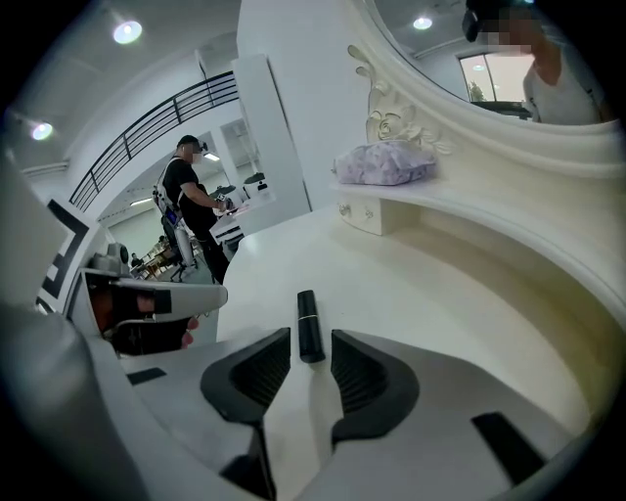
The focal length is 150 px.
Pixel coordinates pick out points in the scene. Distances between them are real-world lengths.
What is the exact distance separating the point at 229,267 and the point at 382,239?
329mm

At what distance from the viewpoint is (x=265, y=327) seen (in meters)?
0.158

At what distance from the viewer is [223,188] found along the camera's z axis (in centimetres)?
192.5

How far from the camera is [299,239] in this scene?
12.88 inches

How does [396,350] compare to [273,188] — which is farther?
[273,188]

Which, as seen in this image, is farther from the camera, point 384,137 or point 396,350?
point 384,137

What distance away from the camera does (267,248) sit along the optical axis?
1.100 ft

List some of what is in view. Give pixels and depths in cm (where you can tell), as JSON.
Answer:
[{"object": "black lipstick", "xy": [309, 326], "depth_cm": 12.3}, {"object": "person", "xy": [189, 211]}]

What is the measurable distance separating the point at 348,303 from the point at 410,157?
21.5 cm

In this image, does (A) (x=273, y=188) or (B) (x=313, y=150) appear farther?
(A) (x=273, y=188)

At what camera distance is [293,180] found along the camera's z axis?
1023mm

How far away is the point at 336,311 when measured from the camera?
0.501 feet

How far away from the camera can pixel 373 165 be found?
192 millimetres

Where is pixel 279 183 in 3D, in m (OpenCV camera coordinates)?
(-0.249, -0.542, 1.004)

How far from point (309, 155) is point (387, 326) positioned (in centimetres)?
90.1

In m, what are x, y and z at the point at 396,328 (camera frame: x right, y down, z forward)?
(0.077, 0.066, 0.119)

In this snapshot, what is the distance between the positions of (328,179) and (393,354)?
2.436 feet

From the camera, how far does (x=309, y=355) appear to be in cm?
10.4
